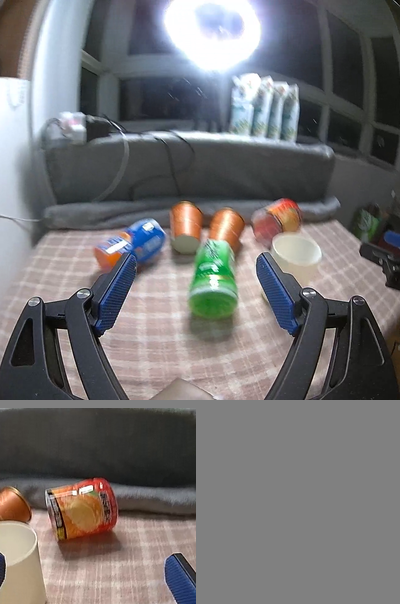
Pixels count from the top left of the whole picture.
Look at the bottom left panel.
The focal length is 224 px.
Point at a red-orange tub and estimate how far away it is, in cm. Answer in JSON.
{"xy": [82, 510], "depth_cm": 31.6}
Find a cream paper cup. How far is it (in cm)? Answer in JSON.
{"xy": [13, 570], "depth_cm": 18.1}
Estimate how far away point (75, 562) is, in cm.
31.1
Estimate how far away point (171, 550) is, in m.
0.32
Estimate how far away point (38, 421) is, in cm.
41.2
